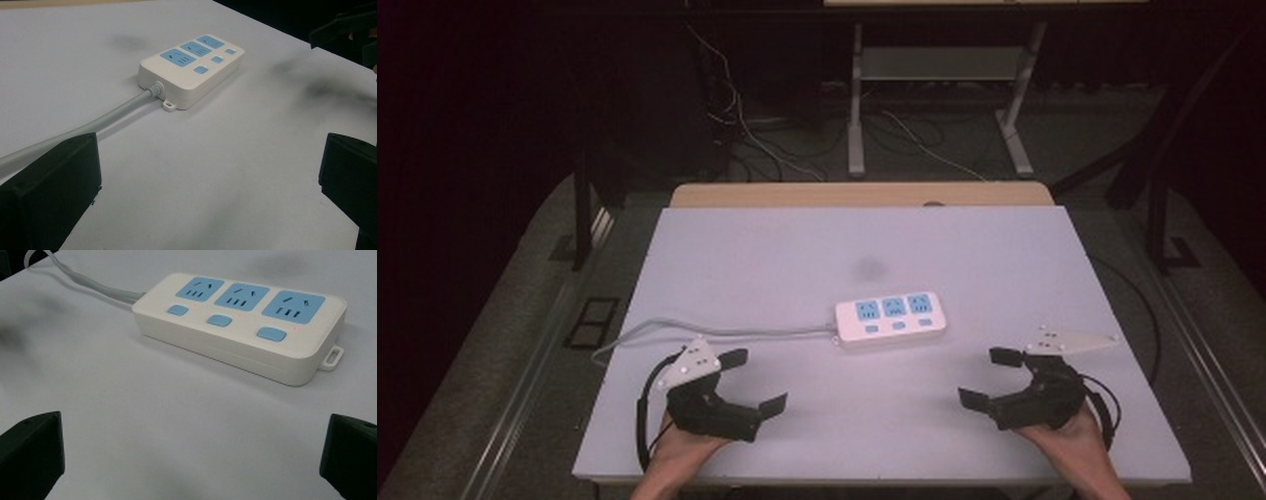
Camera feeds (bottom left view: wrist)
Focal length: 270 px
(1) What would the power strip at pixel (242, 320) measure tip to tip?
[A] 0.16 meters
[B] 0.02 meters
[C] 0.04 meters
[D] 0.08 meters
Solution: A
